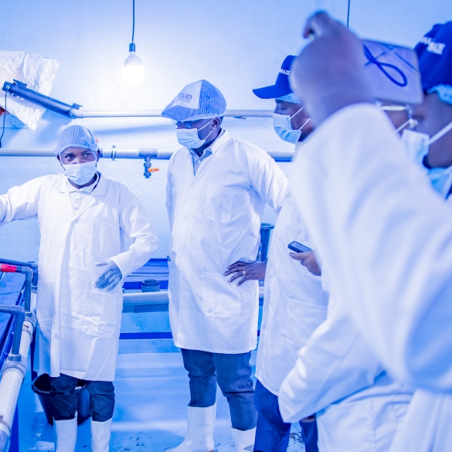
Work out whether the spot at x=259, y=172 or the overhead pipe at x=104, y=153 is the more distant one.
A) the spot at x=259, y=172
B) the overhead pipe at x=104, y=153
B
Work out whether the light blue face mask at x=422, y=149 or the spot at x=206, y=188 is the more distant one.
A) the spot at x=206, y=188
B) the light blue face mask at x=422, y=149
A
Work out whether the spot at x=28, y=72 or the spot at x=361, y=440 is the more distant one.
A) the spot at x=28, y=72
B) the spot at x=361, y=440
A
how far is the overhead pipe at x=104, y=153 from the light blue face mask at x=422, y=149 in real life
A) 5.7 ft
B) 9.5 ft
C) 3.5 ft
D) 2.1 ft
B
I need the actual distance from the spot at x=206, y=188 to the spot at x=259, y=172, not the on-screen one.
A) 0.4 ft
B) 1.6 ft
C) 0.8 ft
C
